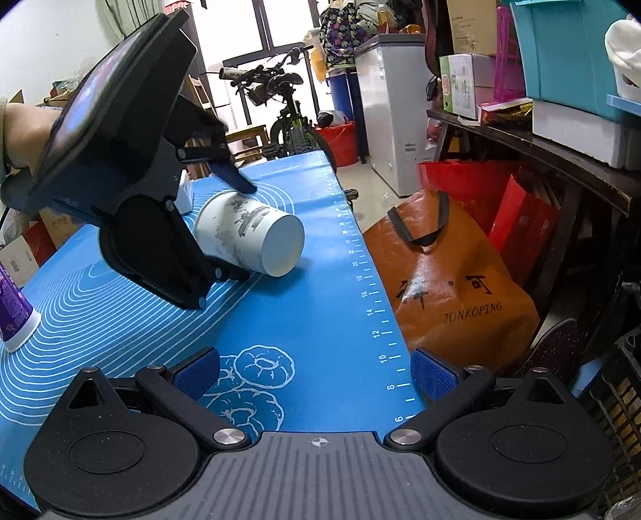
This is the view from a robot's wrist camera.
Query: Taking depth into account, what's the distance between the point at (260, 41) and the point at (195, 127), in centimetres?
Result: 298.4 centimetres
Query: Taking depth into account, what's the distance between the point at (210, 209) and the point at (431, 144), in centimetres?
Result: 116.8 centimetres
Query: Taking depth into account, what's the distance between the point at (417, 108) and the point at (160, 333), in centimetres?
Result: 133.8 centimetres
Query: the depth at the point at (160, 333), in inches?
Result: 8.5 inches
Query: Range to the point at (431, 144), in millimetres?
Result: 1122 millimetres
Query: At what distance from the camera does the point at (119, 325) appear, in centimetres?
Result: 23.4 centimetres
